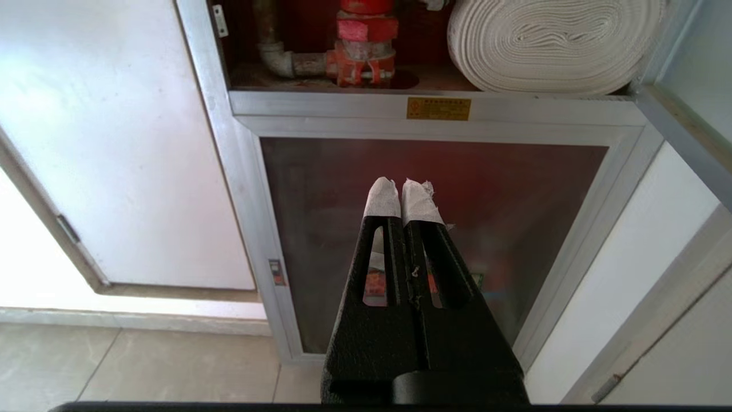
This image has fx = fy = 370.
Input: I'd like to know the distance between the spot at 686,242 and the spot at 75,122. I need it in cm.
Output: 118.6
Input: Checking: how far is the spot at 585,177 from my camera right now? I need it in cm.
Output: 61.4
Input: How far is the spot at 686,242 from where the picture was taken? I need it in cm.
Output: 51.1
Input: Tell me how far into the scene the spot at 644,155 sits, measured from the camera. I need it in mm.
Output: 572
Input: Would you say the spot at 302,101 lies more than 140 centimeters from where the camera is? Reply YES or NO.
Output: NO
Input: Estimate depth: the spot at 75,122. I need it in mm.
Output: 852
